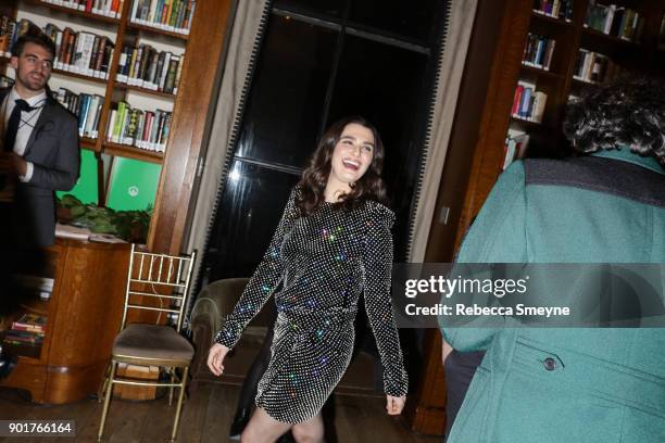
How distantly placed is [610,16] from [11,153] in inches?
153

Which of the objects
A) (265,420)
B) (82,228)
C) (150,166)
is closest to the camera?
(265,420)

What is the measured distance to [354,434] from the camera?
2982 mm

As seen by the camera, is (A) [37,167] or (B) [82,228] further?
(B) [82,228]

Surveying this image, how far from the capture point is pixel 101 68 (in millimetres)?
3061

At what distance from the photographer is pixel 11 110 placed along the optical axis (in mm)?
2504

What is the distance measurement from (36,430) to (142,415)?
548 millimetres

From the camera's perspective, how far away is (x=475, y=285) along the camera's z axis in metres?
1.03

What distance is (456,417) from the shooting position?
1.07m

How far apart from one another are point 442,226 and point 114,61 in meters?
2.43

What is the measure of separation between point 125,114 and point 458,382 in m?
2.81

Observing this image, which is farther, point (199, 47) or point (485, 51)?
point (485, 51)

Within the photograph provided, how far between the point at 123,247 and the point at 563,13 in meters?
3.31

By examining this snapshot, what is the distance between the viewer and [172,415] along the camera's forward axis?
9.34 ft

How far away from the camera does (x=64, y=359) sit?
269 centimetres

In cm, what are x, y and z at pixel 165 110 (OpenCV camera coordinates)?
(-120, -80, 345)

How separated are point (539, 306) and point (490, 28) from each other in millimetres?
2933

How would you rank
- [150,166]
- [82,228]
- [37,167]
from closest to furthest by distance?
1. [37,167]
2. [82,228]
3. [150,166]

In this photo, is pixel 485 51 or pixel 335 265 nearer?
pixel 335 265

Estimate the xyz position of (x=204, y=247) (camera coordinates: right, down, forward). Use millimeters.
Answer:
(-929, 186, 3479)

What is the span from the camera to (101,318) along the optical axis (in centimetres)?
282

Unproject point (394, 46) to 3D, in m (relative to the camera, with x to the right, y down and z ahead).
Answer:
(0.55, -1.55, 4.21)

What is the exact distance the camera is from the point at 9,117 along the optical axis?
249cm
